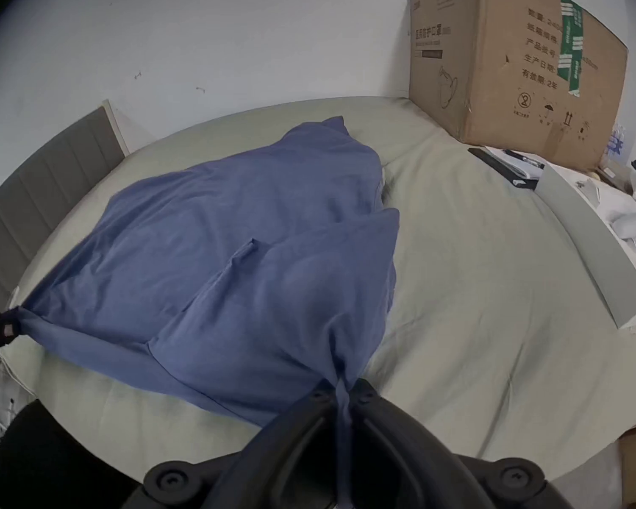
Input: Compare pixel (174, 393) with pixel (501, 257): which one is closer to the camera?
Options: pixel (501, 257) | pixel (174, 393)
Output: pixel (174, 393)
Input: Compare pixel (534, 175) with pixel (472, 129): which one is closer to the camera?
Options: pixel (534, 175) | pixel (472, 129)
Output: pixel (534, 175)
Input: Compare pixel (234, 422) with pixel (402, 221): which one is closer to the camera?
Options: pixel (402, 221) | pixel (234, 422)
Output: pixel (234, 422)
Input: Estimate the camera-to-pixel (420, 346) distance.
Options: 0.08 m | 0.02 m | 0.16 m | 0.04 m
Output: 0.16 m
